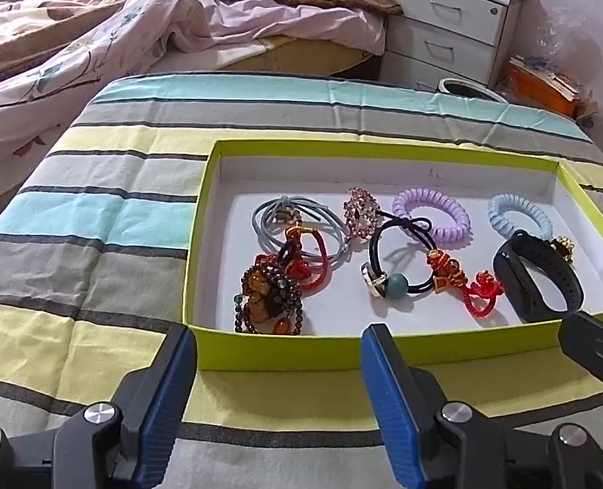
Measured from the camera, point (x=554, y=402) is 6.9 inches away.
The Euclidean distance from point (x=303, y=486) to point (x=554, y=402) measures 5.4 inches.
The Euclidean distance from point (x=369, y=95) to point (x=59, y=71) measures 18.4 inches.
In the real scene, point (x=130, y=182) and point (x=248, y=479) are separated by 8.4 inches, point to point.
